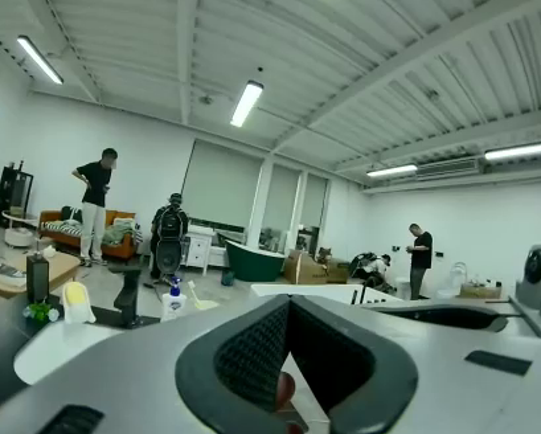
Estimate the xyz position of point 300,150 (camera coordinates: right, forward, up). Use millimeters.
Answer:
(671, 4228, 1487)

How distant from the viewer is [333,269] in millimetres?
4193

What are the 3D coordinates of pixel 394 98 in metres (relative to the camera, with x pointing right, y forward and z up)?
(1.499, 1.904, 1.423)

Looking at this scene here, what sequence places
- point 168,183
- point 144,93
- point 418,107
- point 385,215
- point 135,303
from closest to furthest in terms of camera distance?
point 135,303 → point 418,107 → point 144,93 → point 168,183 → point 385,215

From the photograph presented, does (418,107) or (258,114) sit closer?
(418,107)

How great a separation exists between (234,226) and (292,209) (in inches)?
54.89

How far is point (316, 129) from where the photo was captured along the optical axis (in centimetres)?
315.1

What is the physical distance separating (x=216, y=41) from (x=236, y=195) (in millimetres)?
2926

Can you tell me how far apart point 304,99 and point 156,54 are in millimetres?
2035

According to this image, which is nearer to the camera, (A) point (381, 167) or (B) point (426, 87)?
(B) point (426, 87)

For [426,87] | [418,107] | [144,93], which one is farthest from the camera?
[144,93]

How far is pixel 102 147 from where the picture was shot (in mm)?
3018

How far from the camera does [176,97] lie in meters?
2.85

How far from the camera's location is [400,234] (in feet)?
13.72

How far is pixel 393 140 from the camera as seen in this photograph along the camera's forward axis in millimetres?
2879

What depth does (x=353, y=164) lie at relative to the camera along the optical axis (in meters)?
4.06

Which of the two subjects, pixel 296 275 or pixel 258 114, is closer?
pixel 258 114

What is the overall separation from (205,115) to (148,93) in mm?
1096

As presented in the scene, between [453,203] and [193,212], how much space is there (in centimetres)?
527.9

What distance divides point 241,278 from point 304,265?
1243mm

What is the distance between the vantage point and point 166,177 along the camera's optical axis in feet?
11.80

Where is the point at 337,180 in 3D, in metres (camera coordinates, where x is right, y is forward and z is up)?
(1.723, 4.847, 0.922)

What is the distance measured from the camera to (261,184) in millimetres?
4256
